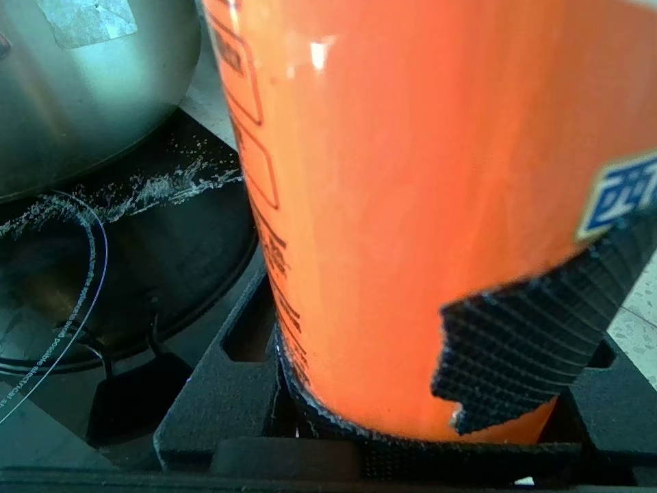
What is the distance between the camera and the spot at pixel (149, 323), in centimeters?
17.3

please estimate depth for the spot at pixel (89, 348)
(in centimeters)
16.8

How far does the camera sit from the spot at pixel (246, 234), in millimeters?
202

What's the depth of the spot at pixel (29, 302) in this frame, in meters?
0.185

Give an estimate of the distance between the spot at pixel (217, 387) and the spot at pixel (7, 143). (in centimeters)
19.7

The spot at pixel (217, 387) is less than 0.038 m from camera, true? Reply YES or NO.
NO

